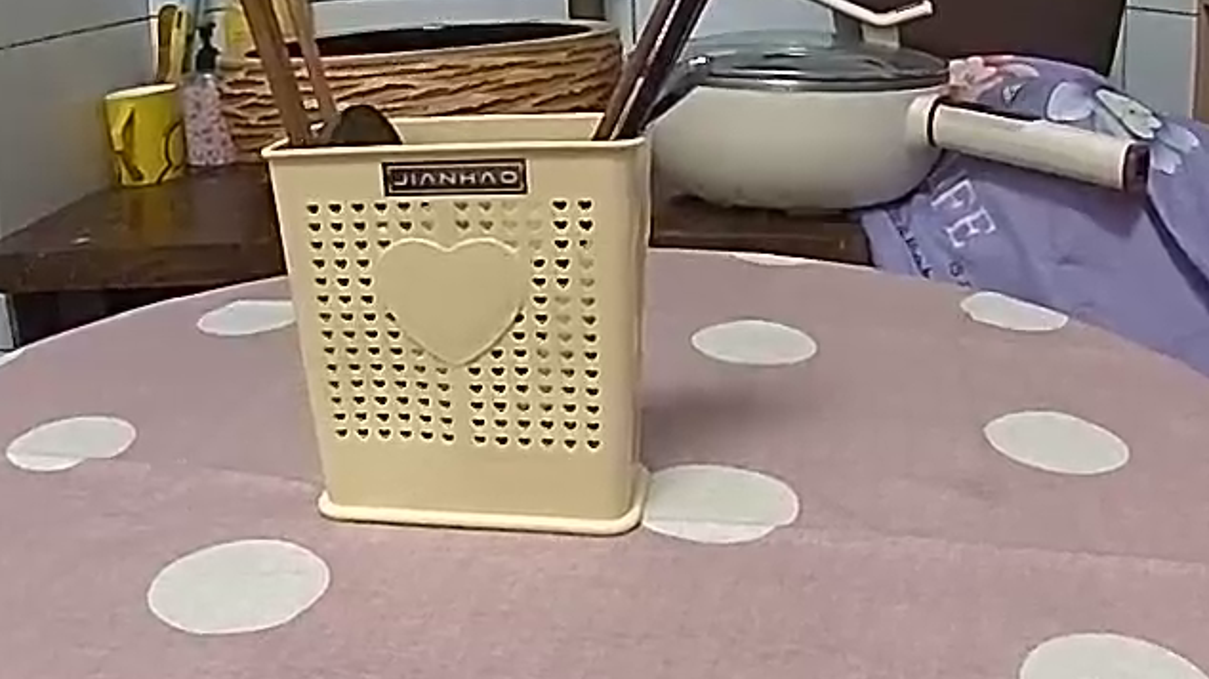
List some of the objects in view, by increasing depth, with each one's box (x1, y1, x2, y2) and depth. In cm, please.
1. cream plastic basket: [267, 114, 650, 534], 43.3 cm
2. white cooking pot: [650, 23, 994, 214], 86.1 cm
3. wicker basket: [217, 23, 620, 154], 96.1 cm
4. yellow cup: [101, 84, 189, 187], 124.5 cm

